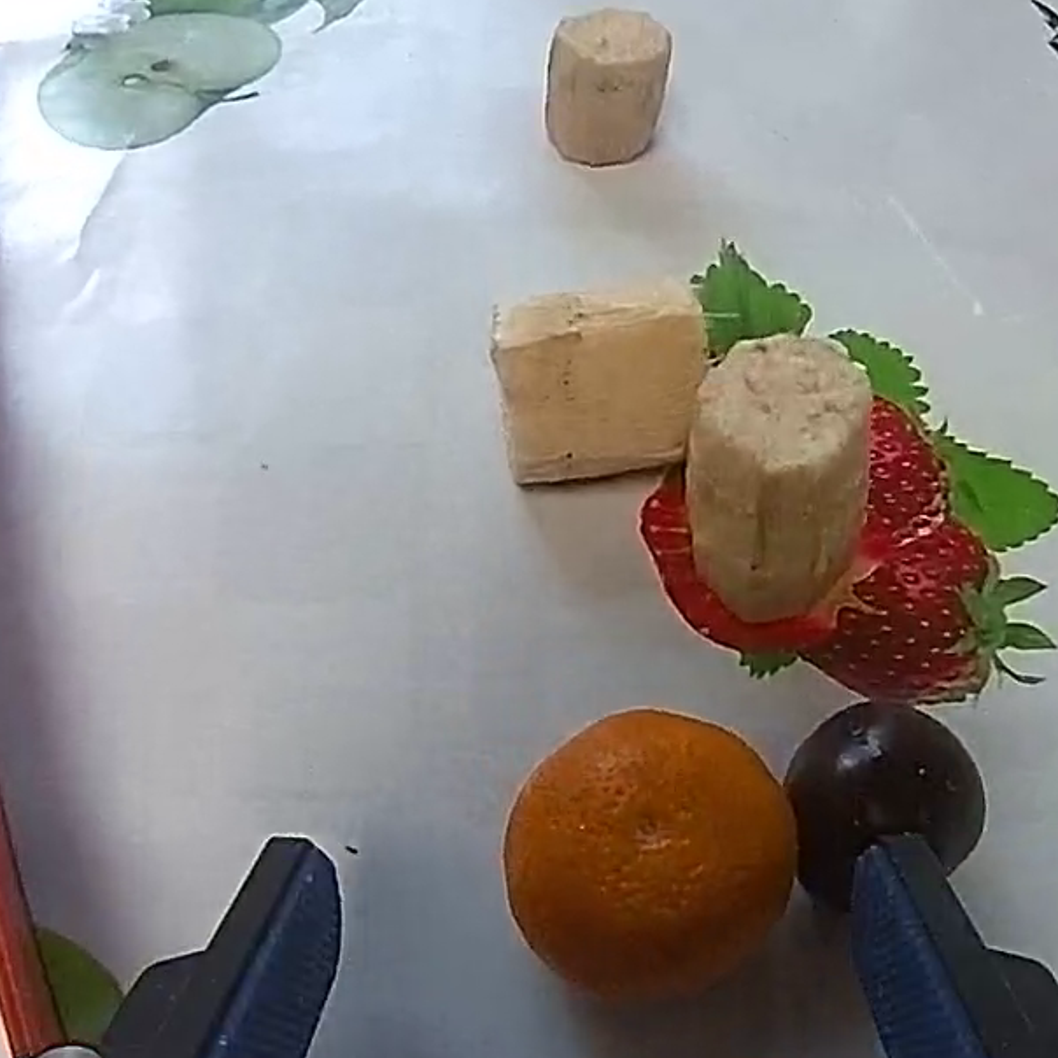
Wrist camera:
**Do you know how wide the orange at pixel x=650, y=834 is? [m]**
0.034 metres.

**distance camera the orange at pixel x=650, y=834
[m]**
0.116 metres.

